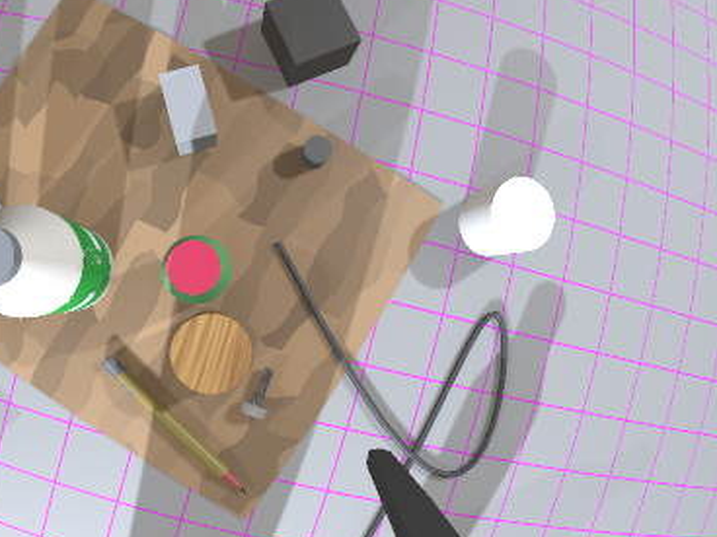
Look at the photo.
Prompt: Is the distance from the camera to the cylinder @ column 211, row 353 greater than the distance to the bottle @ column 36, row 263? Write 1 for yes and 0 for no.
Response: 1

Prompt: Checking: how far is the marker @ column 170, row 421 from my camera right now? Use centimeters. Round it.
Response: It's 44 centimeters away.

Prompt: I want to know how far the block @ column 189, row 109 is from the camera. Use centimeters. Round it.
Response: 42 centimeters from the camera.

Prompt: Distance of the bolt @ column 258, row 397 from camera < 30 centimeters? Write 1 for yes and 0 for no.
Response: 0

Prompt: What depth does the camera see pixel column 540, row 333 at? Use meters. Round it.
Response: I'd estimate 0.52 meters.

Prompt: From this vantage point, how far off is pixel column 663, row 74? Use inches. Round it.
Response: Looks like 22 inches.

